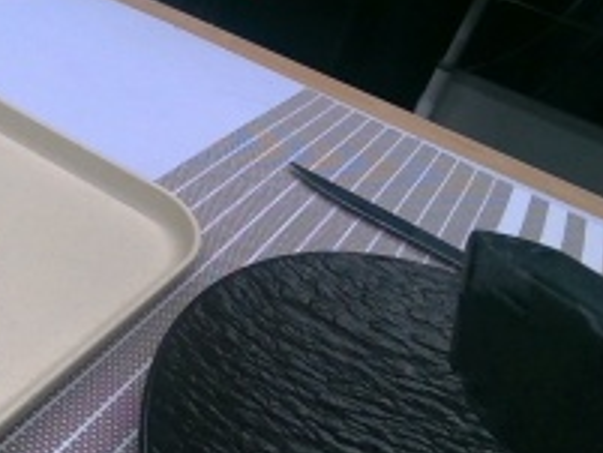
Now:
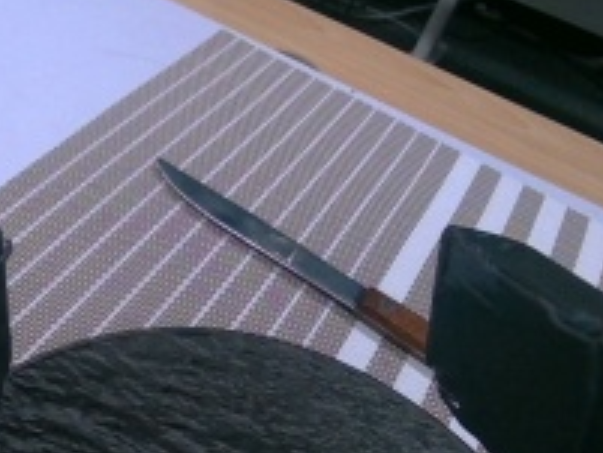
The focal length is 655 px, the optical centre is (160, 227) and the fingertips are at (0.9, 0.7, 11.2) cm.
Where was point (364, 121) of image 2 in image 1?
[435, 158]
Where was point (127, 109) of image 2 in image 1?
[256, 128]
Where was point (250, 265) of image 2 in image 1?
[382, 237]
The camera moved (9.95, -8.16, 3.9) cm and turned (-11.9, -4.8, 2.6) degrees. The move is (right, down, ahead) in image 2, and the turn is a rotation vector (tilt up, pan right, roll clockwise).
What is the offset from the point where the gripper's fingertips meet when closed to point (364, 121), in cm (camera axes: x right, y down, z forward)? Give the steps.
Same point in image 1: (435, 158)
Lens distortion: small
With the camera's turn undone = (435, 158) rotated by (11.9, 4.8, -2.6) degrees = (511, -6)
Parallax in x = 511 - 364 = 147 px
Pixels from centre = 511 - 160 = 351 px
Depth = (focal length * move right - pixels from centre * move ahead) / parallax = (655 * 9.95 - 351 * 3.9) / 147 = (6517.25 - 1368.9) / 147 = 5148.35 / 147 = 35.0 cm
Right of the camera = (x - centre x) * depth / focal length = (364 - 160) * 35.0 / 655 = 10.9 cm
Down from the camera = (y - centre y) * depth / focal length = (121 - 227) * 35.0 / 655 = -5.7 cm
From the fingertips = (right, down, depth) - fingertips = (10.9, -5.7, 35.0) - (0.9, 0.7, 11.2) = (10.0, -6.4, 23.8) cm
Between the fingers? no
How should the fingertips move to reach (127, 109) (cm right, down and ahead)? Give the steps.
Same point in image 1: (256, 128)
Lens distortion: small
With the camera's turn undone = (256, 128) rotated by (11.9, 4.8, -2.6) degrees = (312, -27)
Parallax in x = 312 - 127 = 185 px
Pixels from centre = 312 - 160 = 152 px
Depth = (focal length * move right - pixels from centre * move ahead) / parallax = (655 * 9.95 - 152 * 3.9) / 185 = (6517.25 - 592.8) / 185 = 5924.45 / 185 = 32.0 cm
Right of the camera = (x - centre x) * depth / focal length = (127 - 160) * 32.0 / 655 = -1.6 cm
Down from the camera = (y - centre y) * depth / focal length = (109 - 227) * 32.0 / 655 = -5.8 cm
From the fingertips = (right, down, depth) - fingertips = (-1.6, -5.8, 32.0) - (0.9, 0.7, 11.2) = (-2.5, -6.5, 20.8) cm
Between the fingers? no
